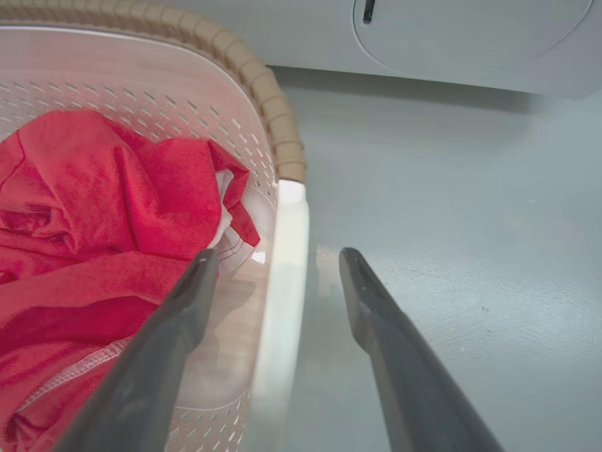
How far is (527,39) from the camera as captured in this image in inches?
8.65

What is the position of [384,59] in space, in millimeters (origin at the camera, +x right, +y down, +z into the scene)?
(66, -133, 260)

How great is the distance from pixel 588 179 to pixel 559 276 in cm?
9.0

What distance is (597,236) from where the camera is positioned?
10.06 inches

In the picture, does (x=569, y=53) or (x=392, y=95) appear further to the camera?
(x=392, y=95)

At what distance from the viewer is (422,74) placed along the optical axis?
0.269m

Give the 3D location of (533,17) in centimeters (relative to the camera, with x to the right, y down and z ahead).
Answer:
(14.7, -13.2, 20.3)

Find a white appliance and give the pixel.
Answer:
(451, 37)

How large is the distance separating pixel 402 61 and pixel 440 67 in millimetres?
30

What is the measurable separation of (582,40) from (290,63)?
0.682 feet

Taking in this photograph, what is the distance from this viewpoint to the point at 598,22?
0.645ft

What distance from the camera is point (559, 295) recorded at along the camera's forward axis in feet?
0.814

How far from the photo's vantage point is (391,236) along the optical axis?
0.894 ft

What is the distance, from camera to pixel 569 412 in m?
0.219

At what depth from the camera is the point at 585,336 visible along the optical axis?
23.7cm

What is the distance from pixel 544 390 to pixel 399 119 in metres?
0.255
